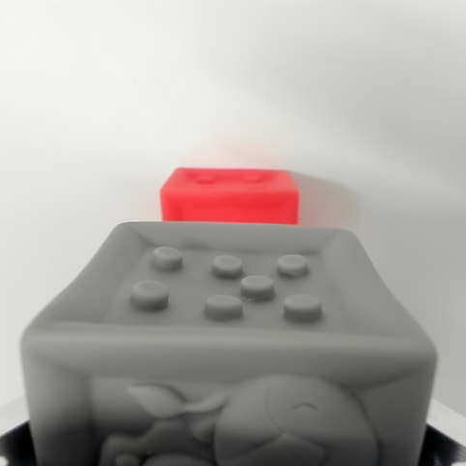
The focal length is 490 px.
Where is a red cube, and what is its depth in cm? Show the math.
Position in the image: (196, 194)
Opposite edges: (160, 193), (298, 197)
Span in the image = √((298 − 160)² + (197 − 193)²) = 138 px
True span ≈ 5.3 cm
Depth = focal length × true span ÷ span in the image = 490 × 5.3 ÷ 138 = 18.8 cm
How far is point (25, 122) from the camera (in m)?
0.23
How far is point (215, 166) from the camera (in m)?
0.24
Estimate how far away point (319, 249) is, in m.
0.10
